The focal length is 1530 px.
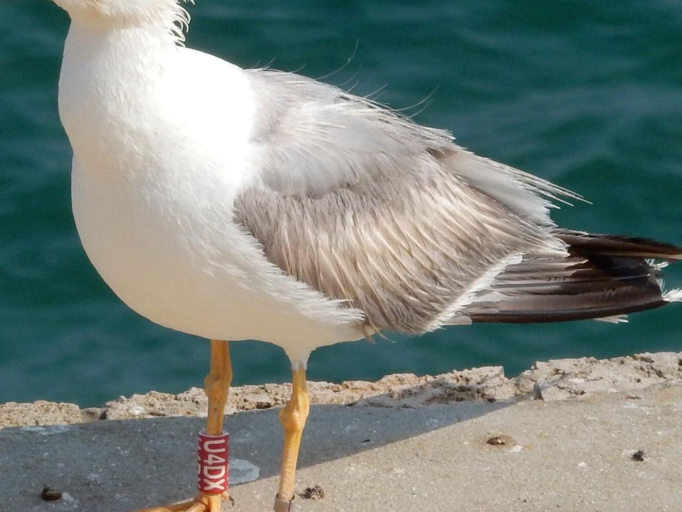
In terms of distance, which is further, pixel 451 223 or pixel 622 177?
pixel 622 177

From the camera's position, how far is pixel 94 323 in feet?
30.3

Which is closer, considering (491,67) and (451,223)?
(451,223)

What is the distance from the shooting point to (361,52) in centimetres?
1061

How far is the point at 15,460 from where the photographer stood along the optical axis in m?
6.33

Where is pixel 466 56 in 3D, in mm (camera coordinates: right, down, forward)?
(876, -1391, 10678)

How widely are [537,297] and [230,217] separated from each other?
162cm

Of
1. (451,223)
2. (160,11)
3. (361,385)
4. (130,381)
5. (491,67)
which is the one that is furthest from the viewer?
(491,67)

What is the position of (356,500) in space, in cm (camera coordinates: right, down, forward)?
(6, 96, 606)

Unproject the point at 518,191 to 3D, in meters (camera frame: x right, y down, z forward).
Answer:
(0.74, -0.27, 6.41)

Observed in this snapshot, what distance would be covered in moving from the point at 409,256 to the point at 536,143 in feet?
14.1

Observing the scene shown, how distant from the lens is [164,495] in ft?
20.5

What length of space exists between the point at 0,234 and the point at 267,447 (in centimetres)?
364

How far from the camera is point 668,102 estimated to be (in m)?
10.3

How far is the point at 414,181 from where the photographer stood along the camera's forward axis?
19.5 feet

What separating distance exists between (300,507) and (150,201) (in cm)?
153

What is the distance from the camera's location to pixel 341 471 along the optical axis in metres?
6.26

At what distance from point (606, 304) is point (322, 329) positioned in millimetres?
1337

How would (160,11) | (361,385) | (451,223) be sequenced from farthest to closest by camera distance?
(361,385) → (451,223) → (160,11)

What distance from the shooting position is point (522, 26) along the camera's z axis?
10.9 metres

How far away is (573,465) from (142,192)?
216 cm

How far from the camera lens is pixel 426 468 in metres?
6.22

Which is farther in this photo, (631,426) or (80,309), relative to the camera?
(80,309)
